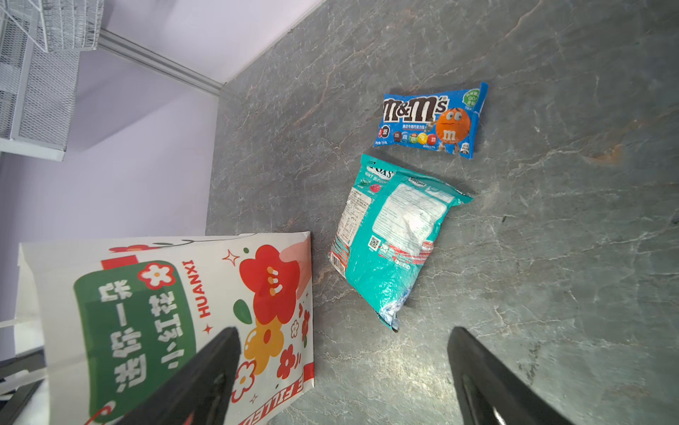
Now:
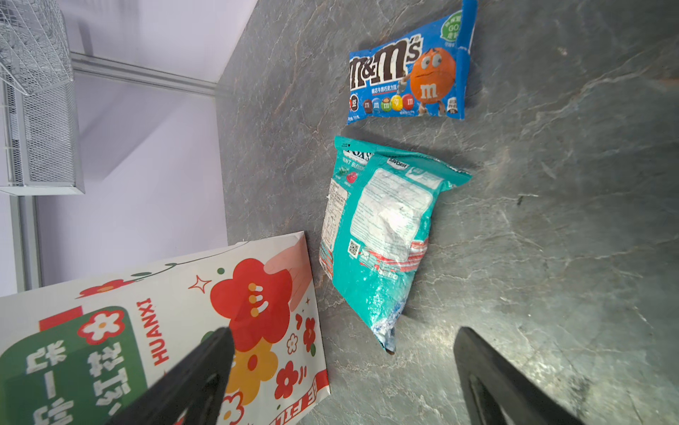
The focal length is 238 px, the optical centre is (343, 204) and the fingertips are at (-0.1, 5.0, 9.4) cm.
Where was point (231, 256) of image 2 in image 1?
[254, 239]
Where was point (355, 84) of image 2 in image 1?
[389, 118]
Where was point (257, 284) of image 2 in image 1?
[274, 269]
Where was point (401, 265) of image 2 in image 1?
[414, 258]
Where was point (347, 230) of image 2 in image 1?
[369, 228]
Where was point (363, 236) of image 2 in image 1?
[385, 233]
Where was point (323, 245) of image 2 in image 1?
[339, 241]
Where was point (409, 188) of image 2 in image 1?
[429, 200]
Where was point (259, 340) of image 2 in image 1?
[274, 317]
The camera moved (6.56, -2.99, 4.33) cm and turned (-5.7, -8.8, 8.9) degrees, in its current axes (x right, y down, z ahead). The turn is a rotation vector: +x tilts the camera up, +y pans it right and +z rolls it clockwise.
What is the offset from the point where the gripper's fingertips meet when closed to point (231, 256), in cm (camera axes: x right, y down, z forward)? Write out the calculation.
In image 1: (254, 239)
Lens distortion: small
With the camera's turn undone = (254, 239) rotated by (5.7, 8.8, -8.9) degrees = (299, 224)
Parallax in x = 299 − 231 = 68 px
Pixels from centre = 299 − 343 = -44 px
Depth = (focal length × move right − pixels from centre × move ahead) / parallax = (238 × 6.56 − (-44) × 4.33) / 68 = (1561.28 − (-190.52)) / 68 = 1751.8 / 68 = 25.8 cm
Right of the camera ≈ -12.0 cm
Down from the camera ≈ 5.3 cm
Offset = (right, down, depth) − fingertips = (-12.0, 5.3, 25.8) − (-0.1, 5.0, 9.4) = (-11.9, 0.3, 16.4) cm
Would the fingertips close on that exact spot? no
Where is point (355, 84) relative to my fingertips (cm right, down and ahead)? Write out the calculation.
In image 1: (389, 118)
Lens distortion: small
With the camera's turn undone = (389, 118) rotated by (5.7, 8.8, -8.9) degrees = (414, 76)
Parallax in x = 414 − 355 = 59 px
Pixels from centre = 414 − 343 = 71 px
Depth = (focal length × move right − pixels from centre × move ahead) / parallax = (238 × 6.56 − 71 × 4.33) / 59 = (1561.28 − 307.43) / 59 = 1253.85 / 59 = 21.3 cm
Right of the camera ≈ 1.1 cm
Down from the camera ≈ -10.0 cm
Offset = (right, down, depth) − fingertips = (1.1, -10.0, 21.3) − (-0.1, 5.0, 9.4) = (1.2, -15.0, 11.9) cm
Would the fingertips close on that exact spot? no
